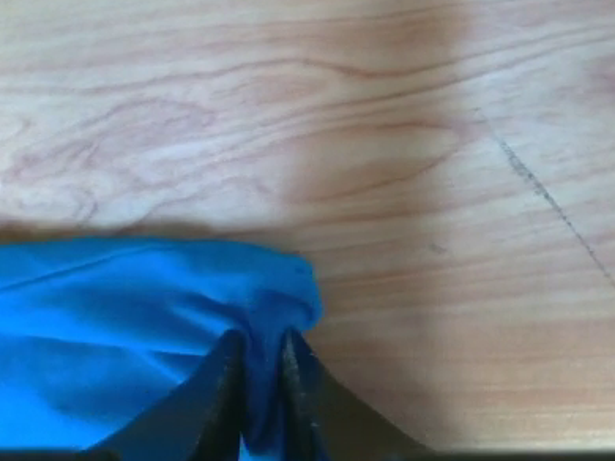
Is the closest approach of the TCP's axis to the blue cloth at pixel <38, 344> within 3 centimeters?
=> No
